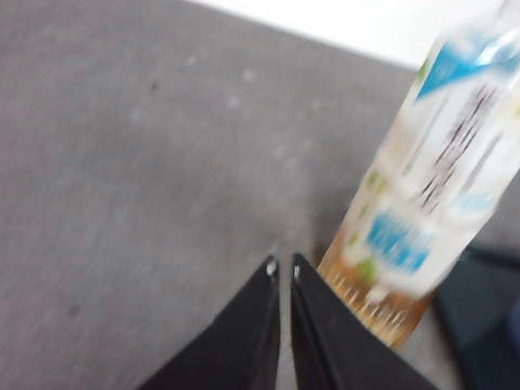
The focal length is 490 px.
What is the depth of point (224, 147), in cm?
41.3
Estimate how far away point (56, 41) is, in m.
0.47
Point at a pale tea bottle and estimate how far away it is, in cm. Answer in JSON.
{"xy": [450, 164], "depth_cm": 21.3}
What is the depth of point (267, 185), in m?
0.39
